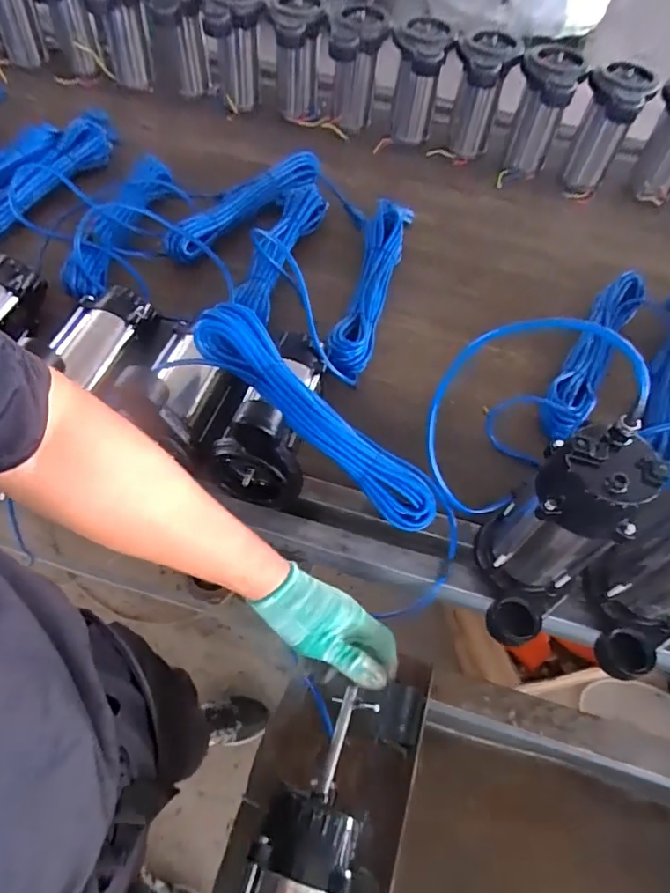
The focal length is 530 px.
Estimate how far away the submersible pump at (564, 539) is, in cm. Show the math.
Opposite edges: (654, 451), (486, 627)
True size ≈ 25.6 cm
Apparent size = sqrt((654 - 486)^2 + (627 - 451)^2) = 243 px
Depth = focal length * true size / apparent size = 530 * 25.6 / 243 = 55.8 cm
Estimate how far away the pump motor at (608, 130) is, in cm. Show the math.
Opposite edges: (642, 65), (564, 193)
True size ≈ 28.6 cm
Apparent size = sqrt((642 - 564)^2 + (193 - 65)^2) = 150 px
Depth = focal length * true size / apparent size = 530 * 28.6 / 150 = 101.1 cm
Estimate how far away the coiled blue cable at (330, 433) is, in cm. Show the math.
Opposite edges: (203, 312), (430, 525)
True size ≈ 38.4 cm
Apparent size = sqrt((430 - 203)^2 + (525 - 312)^2) = 311 px
Depth = focal length * true size / apparent size = 530 * 38.4 / 311 = 65.4 cm
